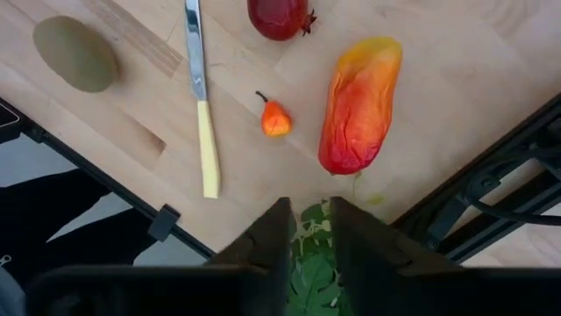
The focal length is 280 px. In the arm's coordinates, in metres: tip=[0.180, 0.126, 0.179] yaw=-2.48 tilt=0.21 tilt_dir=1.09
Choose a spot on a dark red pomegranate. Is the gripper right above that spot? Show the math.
Dark red pomegranate: pixel (279, 17)
Spot straight below the gripper: (328, 109)
Offset right in the image ≈ -0.042 m
Offset up in the image ≈ 0.068 m
Image right, in the arm's axes = (cos(yaw), sin(yaw)) = (cos(-2.48), sin(-2.48)) = (-0.789, -0.614)
Image up, in the arm's axes = (-sin(yaw), cos(yaw)) = (0.614, -0.789)
Move = offset right · image right + offset up · image up = -0.042 · (-0.789, -0.614) + 0.068 · (0.614, -0.789) = (0.075, -0.028) m
Target = tip + move = (0.180, 0.126) + (0.075, -0.028) = (0.255, 0.098) m
Distance to move = √(0.075² + (-0.028)²) = 0.080 m
Lined up (within 0.02 m)? 0.080 ≥ 0.02, so no
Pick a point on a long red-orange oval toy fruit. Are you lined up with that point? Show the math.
Long red-orange oval toy fruit: pixel (357, 122)
Spot straight below the gripper: (328, 109)
Offset right in the image ≈ 0.024 m
Offset up in the image ≈ -0.008 m
Image right, in the arm's axes = (cos(yaw), sin(yaw)) = (cos(-2.48), sin(-2.48)) = (-0.789, -0.614)
Image up, in the arm's axes = (-sin(yaw), cos(yaw)) = (0.614, -0.789)
Move = offset right · image right + offset up · image up = 0.024 · (-0.789, -0.614) + (-0.008) · (0.614, -0.789) = (-0.024, -0.008) m
Target = tip + move = (0.180, 0.126) + (-0.024, -0.008) = (0.156, 0.118) m
Distance to move = √((-0.024)² + (-0.008)²) = 0.025 m
Lined up (within 0.02 m)? 0.025 ≥ 0.02, so no
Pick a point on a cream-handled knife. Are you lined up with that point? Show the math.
Cream-handled knife: pixel (209, 154)
Spot straight below the gripper: (328, 109)
Offset right in the image ≈ -0.125 m
Offset up in the image ≈ -0.064 m
Image right, in the arm's axes = (cos(yaw), sin(yaw)) = (cos(-2.48), sin(-2.48)) = (-0.789, -0.614)
Image up, in the arm's axes = (-sin(yaw), cos(yaw)) = (0.614, -0.789)
Move = offset right · image right + offset up · image up = -0.125 · (-0.789, -0.614) + (-0.064) · (0.614, -0.789) = (0.059, 0.127) m
Target = tip + move = (0.180, 0.126) + (0.059, 0.127) = (0.239, 0.253) m
Distance to move = √(0.059² + 0.127²) = 0.140 m
Lined up (within 0.02 m)? 0.140 ≥ 0.02, so no
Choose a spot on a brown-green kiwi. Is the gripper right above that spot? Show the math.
Brown-green kiwi: pixel (76, 53)
Spot straight below the gripper: (328, 109)
Offset right in the image ≈ -0.227 m
Offset up in the image ≈ 0.040 m
Image right, in the arm's axes = (cos(yaw), sin(yaw)) = (cos(-2.48), sin(-2.48)) = (-0.789, -0.614)
Image up, in the arm's axes = (-sin(yaw), cos(yaw)) = (0.614, -0.789)
Move = offset right · image right + offset up · image up = -0.227 · (-0.789, -0.614) + 0.040 · (0.614, -0.789) = (0.204, 0.108) m
Target = tip + move = (0.180, 0.126) + (0.204, 0.108) = (0.384, 0.234) m
Distance to move = √(0.204² + 0.108²) = 0.231 m
Lined up (within 0.02 m)? 0.231 ≥ 0.02, so no
